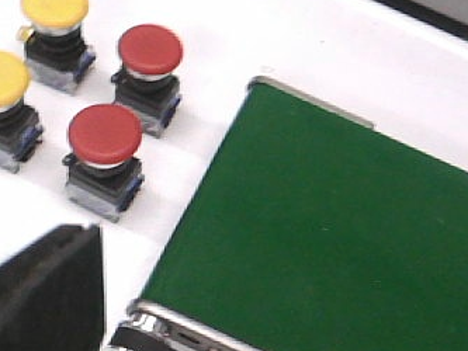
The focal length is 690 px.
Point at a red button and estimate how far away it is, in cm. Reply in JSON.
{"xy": [106, 131], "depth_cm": 36.6}
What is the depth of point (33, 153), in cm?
42.3
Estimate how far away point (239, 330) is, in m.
0.330
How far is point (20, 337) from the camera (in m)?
0.081
